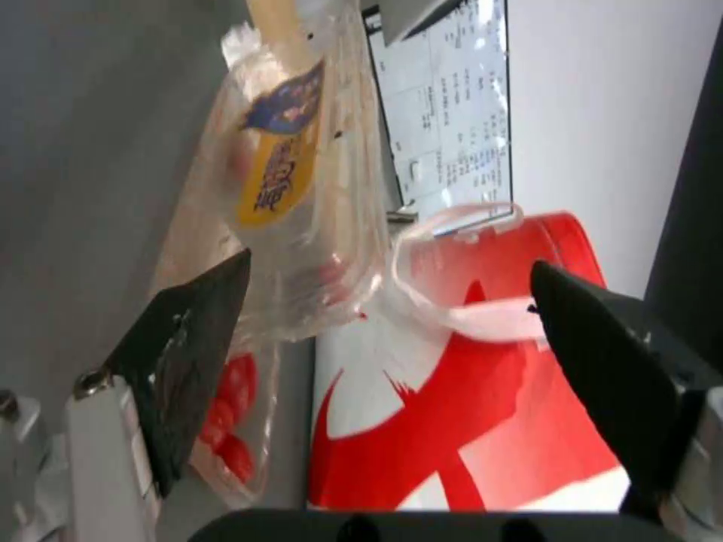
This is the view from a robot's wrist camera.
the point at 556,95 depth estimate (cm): 263.7
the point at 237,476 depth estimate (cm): 19.0
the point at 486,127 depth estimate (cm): 310.0
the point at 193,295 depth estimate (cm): 9.0
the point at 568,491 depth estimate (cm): 27.8
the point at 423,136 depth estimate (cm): 357.5
